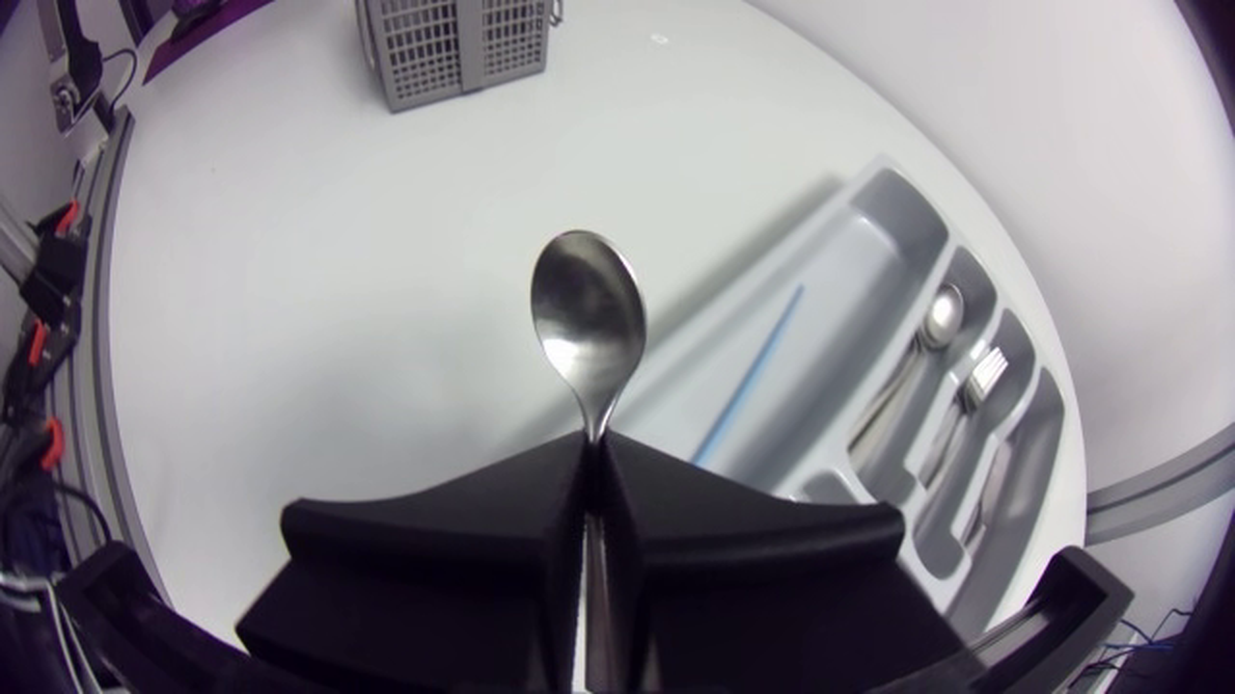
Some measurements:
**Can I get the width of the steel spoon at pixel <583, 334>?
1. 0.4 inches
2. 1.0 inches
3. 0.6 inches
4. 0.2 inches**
2.

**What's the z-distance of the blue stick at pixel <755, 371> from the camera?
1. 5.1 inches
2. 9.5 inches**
2.

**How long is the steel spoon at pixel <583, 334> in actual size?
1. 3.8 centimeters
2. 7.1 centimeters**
1.

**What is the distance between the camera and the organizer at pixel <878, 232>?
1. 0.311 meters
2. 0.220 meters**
1.

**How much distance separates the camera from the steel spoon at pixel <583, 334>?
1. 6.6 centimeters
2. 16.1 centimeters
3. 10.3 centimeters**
3.

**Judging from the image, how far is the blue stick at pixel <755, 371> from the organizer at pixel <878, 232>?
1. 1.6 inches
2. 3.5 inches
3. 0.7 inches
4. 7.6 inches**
4.

